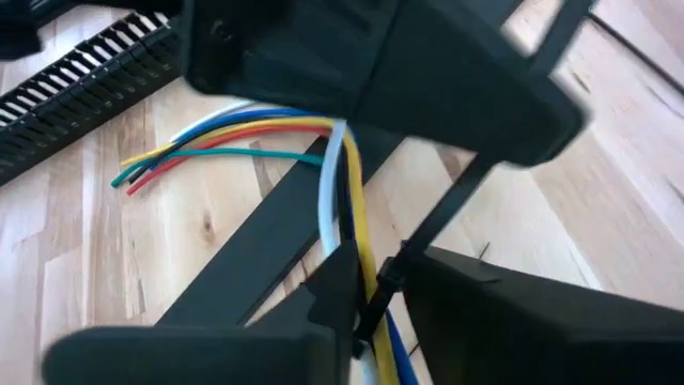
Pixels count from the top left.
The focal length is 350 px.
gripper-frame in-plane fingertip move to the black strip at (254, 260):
left: 7.4 cm, down: 7.5 cm
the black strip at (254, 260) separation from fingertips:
15.8 cm
